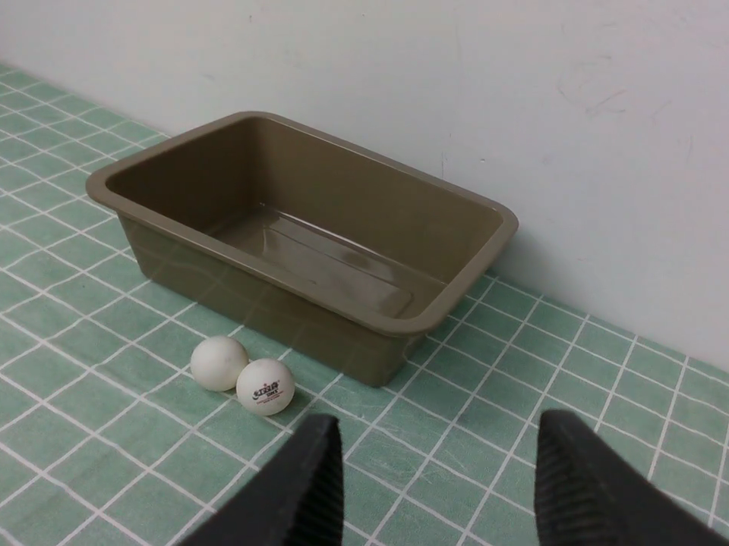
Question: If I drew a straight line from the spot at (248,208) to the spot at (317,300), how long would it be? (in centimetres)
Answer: approx 28.0 centimeters

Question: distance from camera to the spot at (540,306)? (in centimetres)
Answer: I'd say 66.2 centimeters.

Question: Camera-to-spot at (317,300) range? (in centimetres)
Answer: Maybe 47.8 centimeters.

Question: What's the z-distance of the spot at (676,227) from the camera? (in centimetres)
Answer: Around 58.3 centimeters.

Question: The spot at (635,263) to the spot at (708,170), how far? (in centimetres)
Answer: I'd say 10.8 centimeters.

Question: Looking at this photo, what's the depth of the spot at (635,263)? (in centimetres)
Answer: I'd estimate 61.7 centimeters.

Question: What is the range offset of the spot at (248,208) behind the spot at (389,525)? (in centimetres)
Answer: About 28.8 centimeters.

